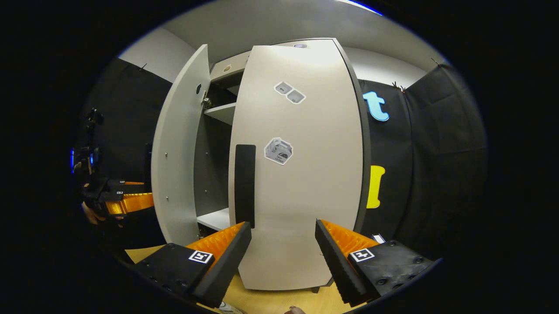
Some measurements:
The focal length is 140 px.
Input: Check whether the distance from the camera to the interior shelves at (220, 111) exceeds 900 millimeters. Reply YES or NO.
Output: NO.
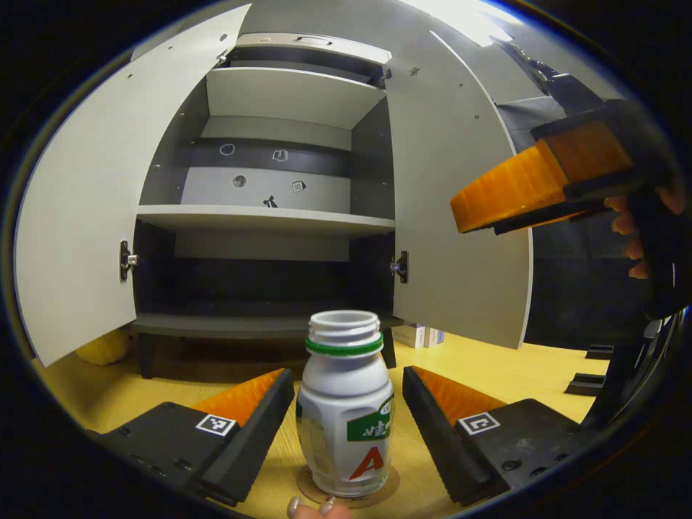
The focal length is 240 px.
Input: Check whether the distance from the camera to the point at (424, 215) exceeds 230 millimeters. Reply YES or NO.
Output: YES.
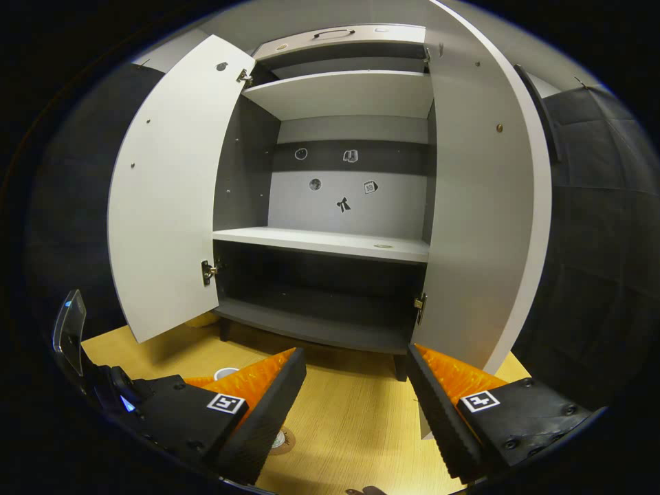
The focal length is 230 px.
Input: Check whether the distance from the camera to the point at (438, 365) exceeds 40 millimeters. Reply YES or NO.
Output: YES.
